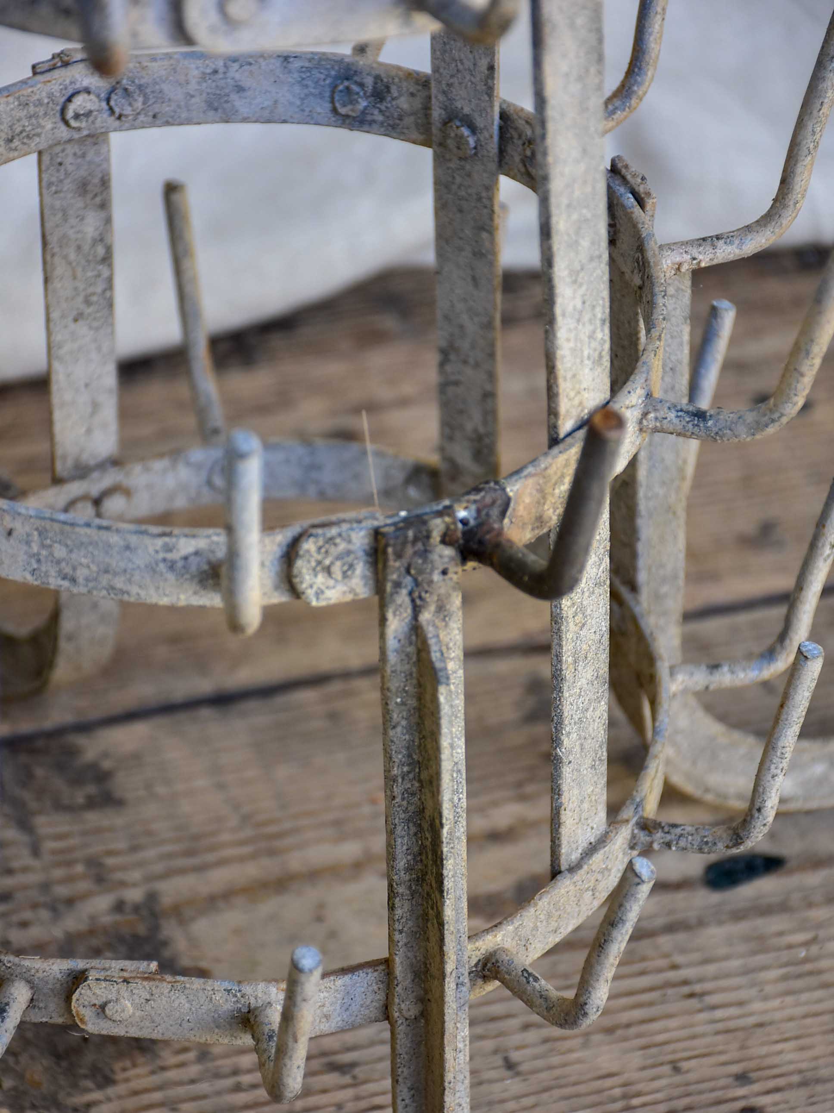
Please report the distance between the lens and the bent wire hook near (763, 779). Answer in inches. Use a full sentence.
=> From where the picture was taken, the bent wire hook near (763, 779) is about 29.6 in away.
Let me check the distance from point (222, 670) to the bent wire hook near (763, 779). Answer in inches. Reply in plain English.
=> Straight-line distance, point (222, 670) to the bent wire hook near (763, 779): 14.9 in.
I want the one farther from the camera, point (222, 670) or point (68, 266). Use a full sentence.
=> Comparing how far point (222, 670) and point (68, 266) are from the camera, the farther is point (222, 670).
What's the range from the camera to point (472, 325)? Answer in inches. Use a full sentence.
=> The range from the camera to point (472, 325) is 35.9 in.
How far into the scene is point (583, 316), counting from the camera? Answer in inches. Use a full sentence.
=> Point (583, 316) is at a depth of 26.8 in.
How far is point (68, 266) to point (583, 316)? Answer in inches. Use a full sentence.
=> Point (68, 266) and point (583, 316) sit about 12.3 in from each other.
